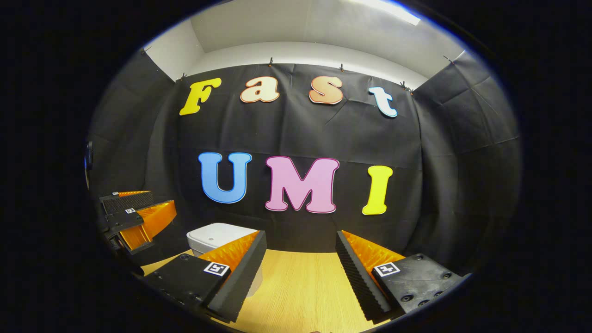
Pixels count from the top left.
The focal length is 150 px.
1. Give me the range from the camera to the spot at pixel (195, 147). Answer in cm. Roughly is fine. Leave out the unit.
68
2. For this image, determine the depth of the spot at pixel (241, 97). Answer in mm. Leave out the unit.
710
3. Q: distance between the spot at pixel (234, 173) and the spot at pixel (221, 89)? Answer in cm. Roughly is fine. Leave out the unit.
60
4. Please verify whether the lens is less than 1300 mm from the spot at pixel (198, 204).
yes
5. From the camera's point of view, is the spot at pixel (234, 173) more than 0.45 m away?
yes
